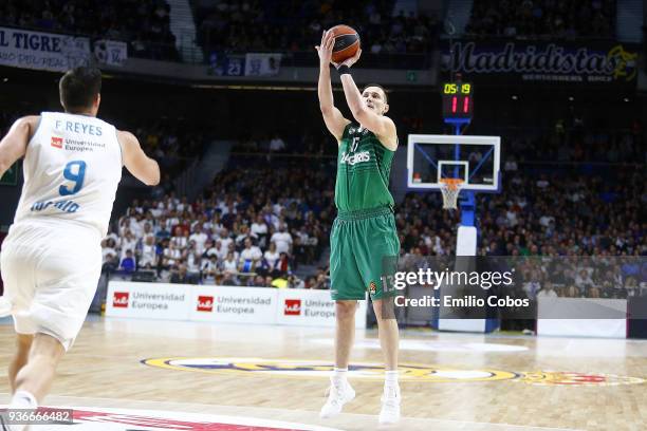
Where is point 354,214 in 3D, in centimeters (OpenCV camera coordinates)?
(21, 0, 630)

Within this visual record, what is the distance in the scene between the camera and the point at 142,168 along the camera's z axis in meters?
4.56

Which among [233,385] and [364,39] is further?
[364,39]

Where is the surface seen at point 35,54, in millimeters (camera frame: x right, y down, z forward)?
(-7893, -4417, 25547)

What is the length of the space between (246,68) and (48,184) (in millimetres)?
24696

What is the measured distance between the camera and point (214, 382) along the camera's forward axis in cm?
816

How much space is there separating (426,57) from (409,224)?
646 centimetres

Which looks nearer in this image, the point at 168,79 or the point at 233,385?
the point at 233,385

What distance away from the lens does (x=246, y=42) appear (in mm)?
29266

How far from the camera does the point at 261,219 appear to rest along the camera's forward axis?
23.5 m

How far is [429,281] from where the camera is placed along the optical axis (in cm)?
1666

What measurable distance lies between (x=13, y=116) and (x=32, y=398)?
26.6 meters

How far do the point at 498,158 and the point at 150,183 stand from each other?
1405cm

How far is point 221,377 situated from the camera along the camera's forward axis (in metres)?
8.66

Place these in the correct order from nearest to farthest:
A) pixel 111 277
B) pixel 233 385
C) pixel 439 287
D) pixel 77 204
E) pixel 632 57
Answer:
pixel 77 204, pixel 233 385, pixel 439 287, pixel 111 277, pixel 632 57

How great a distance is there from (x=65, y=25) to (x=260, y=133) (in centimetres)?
745

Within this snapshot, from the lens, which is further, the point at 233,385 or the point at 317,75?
the point at 317,75

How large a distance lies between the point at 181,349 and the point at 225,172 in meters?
16.5

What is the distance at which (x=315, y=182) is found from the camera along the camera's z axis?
27.4 metres

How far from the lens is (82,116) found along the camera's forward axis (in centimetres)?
442

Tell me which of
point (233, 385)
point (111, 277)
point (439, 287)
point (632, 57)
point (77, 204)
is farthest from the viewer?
point (632, 57)

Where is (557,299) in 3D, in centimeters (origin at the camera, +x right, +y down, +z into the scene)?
(445, 160, 1772)

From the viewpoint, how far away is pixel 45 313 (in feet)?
13.4
